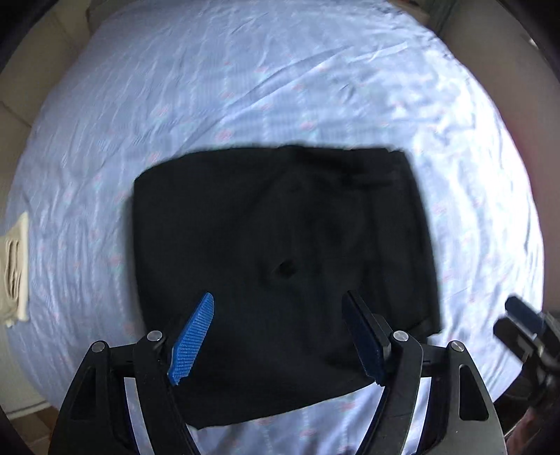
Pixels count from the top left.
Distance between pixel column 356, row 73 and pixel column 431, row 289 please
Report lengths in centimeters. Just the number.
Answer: 33.0
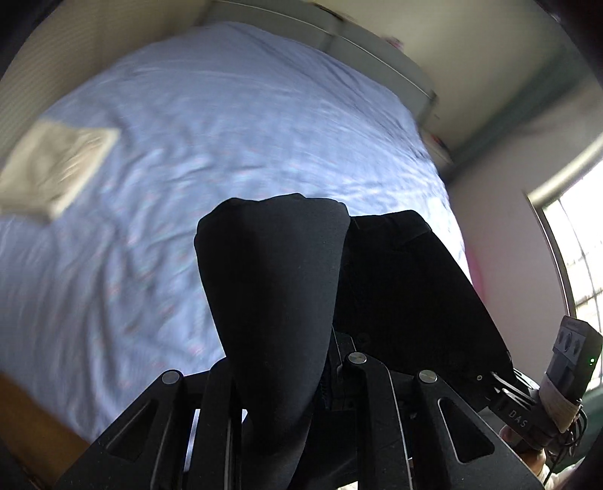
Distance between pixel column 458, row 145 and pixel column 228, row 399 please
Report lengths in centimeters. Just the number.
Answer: 243.5
